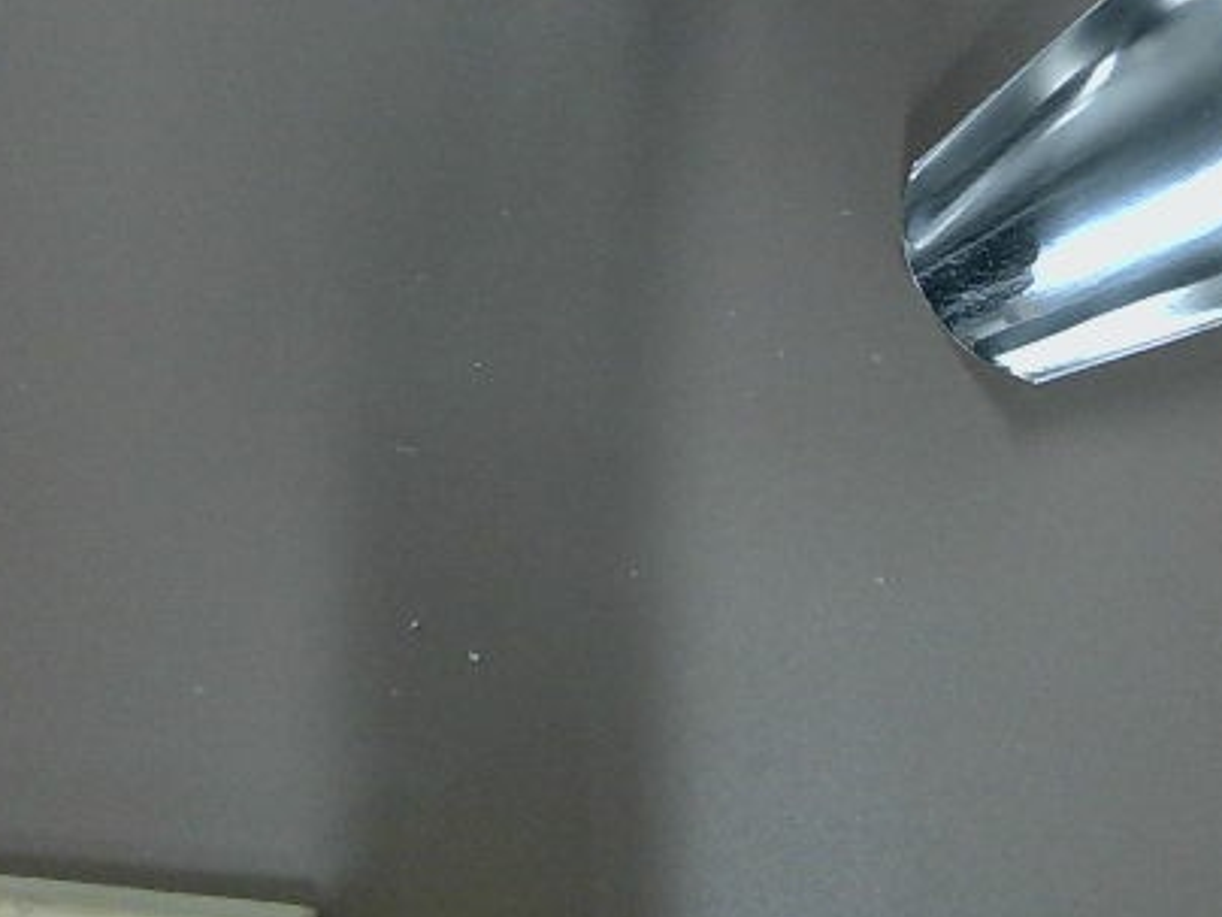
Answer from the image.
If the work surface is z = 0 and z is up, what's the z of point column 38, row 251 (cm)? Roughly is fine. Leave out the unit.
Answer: 0
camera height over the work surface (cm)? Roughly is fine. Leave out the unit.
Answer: 40
